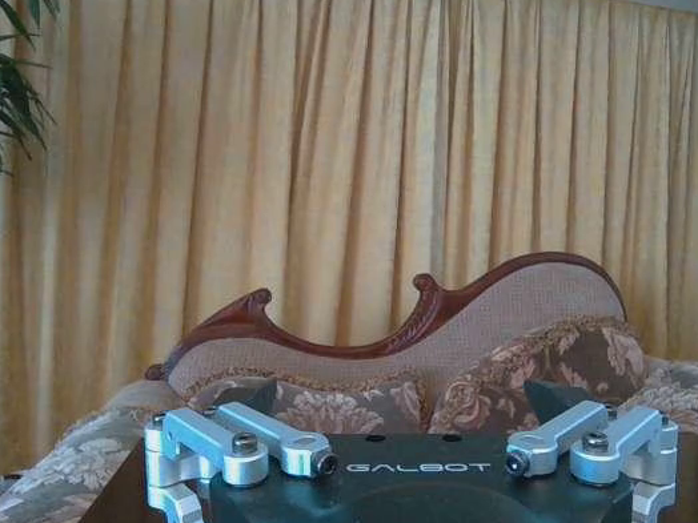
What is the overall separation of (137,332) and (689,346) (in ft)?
8.768

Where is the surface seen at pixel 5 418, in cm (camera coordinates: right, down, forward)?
(-134.4, 61.8, 210.9)

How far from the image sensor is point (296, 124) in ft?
7.467

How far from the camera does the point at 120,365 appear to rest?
220.8 centimetres

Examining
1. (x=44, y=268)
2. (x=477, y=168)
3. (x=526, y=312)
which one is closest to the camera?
(x=526, y=312)

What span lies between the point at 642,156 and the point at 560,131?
477mm

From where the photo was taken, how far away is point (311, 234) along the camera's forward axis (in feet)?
7.627

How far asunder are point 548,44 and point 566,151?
1.708ft

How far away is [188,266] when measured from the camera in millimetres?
2230

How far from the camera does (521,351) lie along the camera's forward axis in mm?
1618

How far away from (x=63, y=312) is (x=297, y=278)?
0.939 metres

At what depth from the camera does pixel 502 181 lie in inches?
96.79

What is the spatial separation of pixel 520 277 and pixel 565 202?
0.838 m

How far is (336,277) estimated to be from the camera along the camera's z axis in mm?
2310

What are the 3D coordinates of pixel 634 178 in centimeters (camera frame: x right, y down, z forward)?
(144.0, -41.7, 256.9)

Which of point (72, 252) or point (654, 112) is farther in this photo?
point (654, 112)

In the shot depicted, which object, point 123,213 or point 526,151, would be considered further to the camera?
point 526,151

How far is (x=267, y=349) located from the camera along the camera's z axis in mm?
1705

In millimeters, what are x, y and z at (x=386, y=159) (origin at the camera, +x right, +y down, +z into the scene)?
(171, -456, 2337)

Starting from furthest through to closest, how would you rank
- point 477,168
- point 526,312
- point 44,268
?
point 477,168
point 44,268
point 526,312

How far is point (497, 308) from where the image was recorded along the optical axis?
5.997 ft

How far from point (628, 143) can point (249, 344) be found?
6.857 feet
